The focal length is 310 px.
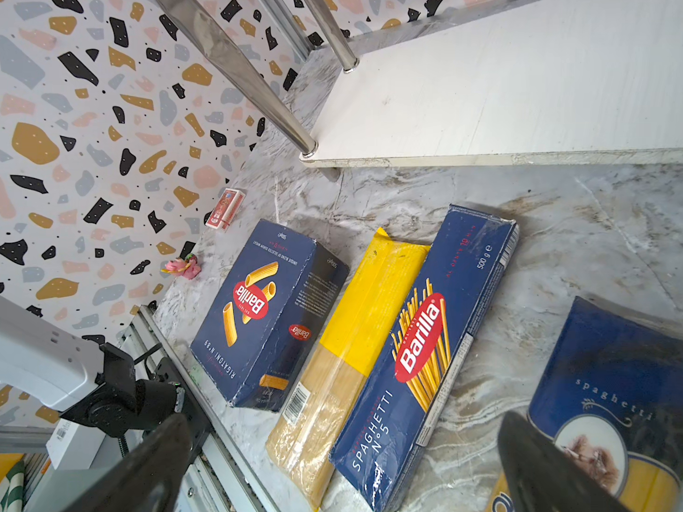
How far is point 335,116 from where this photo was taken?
1.563ft

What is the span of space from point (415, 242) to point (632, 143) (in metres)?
0.207

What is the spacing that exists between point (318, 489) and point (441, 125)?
375 mm

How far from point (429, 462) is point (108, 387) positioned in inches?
15.50

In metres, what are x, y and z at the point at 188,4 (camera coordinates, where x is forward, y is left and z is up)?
(0.320, 0.157, 0.241)

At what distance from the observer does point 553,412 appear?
228mm

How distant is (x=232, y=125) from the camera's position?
763 mm

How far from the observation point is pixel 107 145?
0.619m

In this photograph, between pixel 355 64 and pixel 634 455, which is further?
pixel 355 64

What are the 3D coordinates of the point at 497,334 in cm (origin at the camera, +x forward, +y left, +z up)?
(29.0, -14.4, -6.7)

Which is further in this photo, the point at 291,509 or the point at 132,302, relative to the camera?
the point at 132,302

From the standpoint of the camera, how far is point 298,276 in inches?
14.30

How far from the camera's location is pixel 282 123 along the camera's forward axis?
1.400 ft

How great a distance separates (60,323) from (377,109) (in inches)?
28.31

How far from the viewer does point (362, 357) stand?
0.331 meters

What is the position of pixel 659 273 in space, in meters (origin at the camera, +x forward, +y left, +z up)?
(0.244, -0.250, -0.012)

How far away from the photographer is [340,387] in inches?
13.05

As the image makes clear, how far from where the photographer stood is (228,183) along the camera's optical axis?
2.593 feet

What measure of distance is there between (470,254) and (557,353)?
0.328ft

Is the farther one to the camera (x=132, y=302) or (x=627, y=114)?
(x=132, y=302)

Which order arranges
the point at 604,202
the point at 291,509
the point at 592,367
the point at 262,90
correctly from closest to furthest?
the point at 592,367, the point at 604,202, the point at 291,509, the point at 262,90

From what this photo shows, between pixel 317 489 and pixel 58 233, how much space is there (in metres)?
0.643

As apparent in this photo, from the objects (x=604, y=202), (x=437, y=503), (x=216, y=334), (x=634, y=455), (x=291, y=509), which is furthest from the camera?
(x=216, y=334)
